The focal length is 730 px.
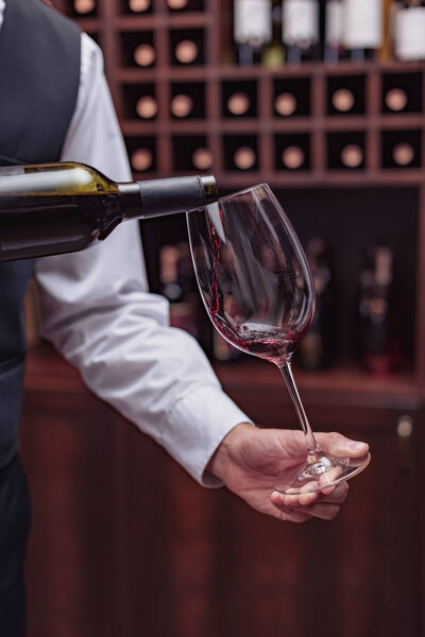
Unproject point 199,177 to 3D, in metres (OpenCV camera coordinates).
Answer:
(-0.01, -0.10, 0.53)

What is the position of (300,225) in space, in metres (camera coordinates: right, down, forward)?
(0.25, -0.26, 2.06)

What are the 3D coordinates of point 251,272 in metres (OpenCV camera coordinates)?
(0.03, -0.04, 0.61)

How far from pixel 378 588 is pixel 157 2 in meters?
1.48

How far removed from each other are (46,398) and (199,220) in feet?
4.40

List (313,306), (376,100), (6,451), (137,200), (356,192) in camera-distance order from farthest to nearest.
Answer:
(356,192) → (376,100) → (6,451) → (313,306) → (137,200)

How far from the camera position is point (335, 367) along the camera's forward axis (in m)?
1.86

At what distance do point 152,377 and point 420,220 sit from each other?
1.20m

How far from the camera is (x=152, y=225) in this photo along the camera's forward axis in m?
2.03

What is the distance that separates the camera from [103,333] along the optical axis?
89 centimetres

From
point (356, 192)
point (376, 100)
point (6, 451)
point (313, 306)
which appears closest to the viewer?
point (313, 306)

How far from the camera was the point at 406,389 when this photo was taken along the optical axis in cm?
169

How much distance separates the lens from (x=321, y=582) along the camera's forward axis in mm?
1759

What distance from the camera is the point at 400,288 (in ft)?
6.42

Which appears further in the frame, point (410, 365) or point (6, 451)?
point (410, 365)

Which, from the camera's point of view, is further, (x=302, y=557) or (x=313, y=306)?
(x=302, y=557)

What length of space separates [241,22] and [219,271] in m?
1.23

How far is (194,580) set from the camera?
1.84 metres

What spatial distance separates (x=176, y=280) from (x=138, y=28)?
0.63m

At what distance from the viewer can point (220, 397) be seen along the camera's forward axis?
2.68 ft

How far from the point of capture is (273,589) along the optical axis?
179cm

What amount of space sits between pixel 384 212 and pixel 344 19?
543mm

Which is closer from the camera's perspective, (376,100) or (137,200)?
(137,200)
